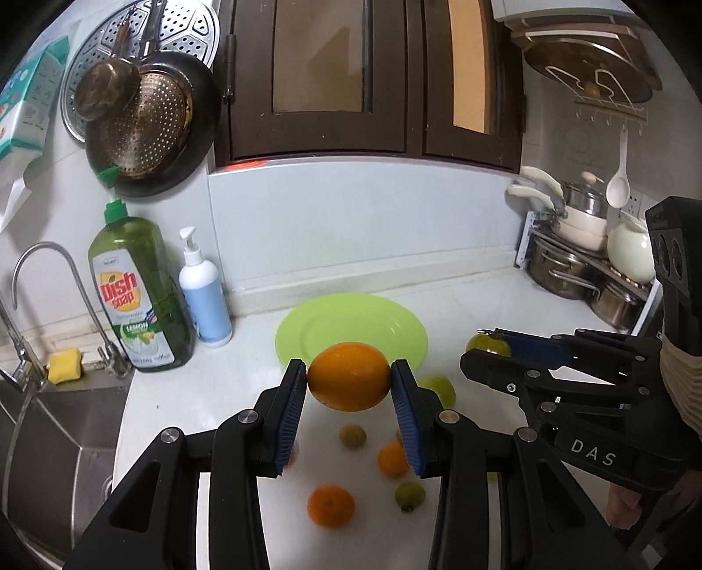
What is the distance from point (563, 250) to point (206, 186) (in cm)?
74.5

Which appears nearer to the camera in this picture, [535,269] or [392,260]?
[392,260]

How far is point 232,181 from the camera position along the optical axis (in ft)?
1.157

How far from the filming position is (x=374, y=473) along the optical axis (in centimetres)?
22.8

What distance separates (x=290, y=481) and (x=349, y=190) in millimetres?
421

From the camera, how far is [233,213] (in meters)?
0.378

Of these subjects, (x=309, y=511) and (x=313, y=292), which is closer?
(x=309, y=511)

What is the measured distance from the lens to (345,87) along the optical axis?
1.303ft

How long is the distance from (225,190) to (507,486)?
0.438 m

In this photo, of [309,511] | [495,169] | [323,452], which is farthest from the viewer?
[495,169]

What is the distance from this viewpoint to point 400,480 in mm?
219

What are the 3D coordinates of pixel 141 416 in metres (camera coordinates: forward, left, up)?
(0.254, 0.274, -0.158)

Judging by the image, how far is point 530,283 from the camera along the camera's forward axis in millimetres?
575

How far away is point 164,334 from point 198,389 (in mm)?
89

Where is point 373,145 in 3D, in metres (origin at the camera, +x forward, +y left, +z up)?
(0.459, -0.049, 0.294)

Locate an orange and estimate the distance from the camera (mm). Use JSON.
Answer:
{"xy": [349, 382], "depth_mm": 106}

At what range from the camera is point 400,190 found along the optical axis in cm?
45.5

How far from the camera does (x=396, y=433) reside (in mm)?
268
